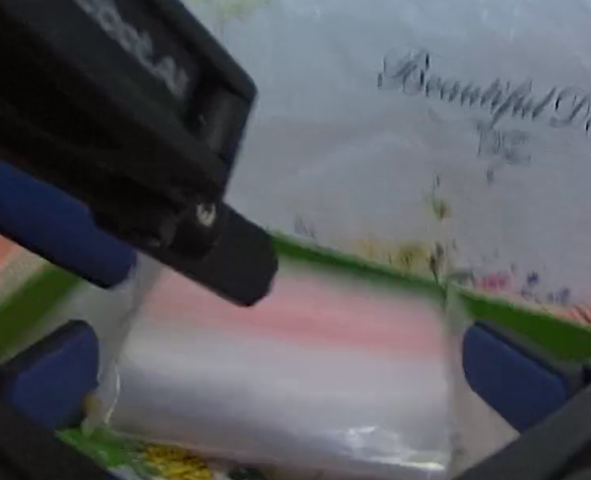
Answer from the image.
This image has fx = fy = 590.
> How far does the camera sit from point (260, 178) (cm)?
38.0 centimetres
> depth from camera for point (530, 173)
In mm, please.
368 millimetres
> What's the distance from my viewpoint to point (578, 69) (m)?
0.337 metres
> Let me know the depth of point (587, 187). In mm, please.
370 millimetres
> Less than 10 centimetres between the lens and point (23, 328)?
Nope
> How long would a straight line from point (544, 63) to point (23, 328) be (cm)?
32.3 centimetres
